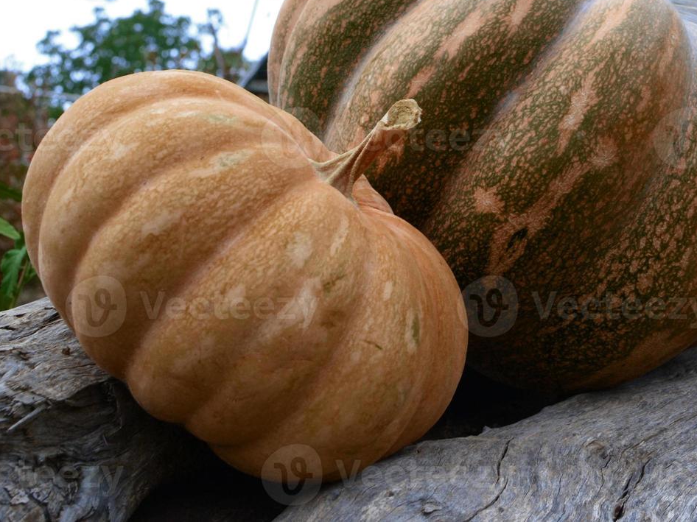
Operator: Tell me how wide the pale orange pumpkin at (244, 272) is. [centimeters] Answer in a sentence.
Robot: The width of the pale orange pumpkin at (244, 272) is 24.4 centimeters.
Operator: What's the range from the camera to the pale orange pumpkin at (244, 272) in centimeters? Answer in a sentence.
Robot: From the viewpoint of this photo, the pale orange pumpkin at (244, 272) is 66.4 centimeters away.
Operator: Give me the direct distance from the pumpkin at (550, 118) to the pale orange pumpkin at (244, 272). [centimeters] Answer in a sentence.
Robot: The 3D distance between the pumpkin at (550, 118) and the pale orange pumpkin at (244, 272) comes to 21.7 centimeters.
